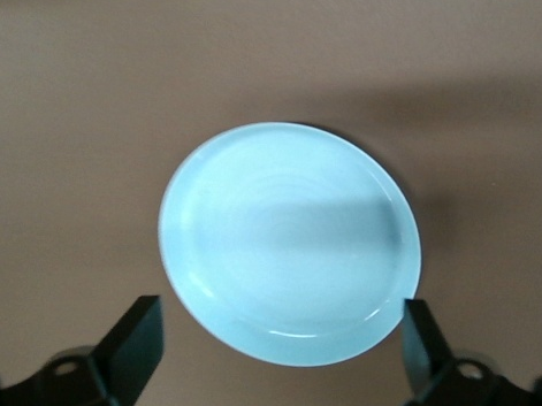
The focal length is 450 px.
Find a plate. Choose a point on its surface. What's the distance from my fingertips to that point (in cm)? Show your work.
Where the fingertips would meet: at (286, 313), depth ≈ 16.4 cm
Plate: at (291, 244), depth ≈ 32.4 cm
Forward = object depth - fingertip depth = 32.4 - 16.4 = 16.0 cm
Right of the fingertips ≈ -0.7 cm
Down from the fingertips ≈ 0.8 cm
Total distance = sqrt(forward^2 + right^2 + down^2) = sqrt(16.0^2 + (-0.7)^2 + 0.8^2) = 16.0 cm
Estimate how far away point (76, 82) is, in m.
0.328
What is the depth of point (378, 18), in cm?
27.6
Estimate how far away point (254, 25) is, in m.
0.292
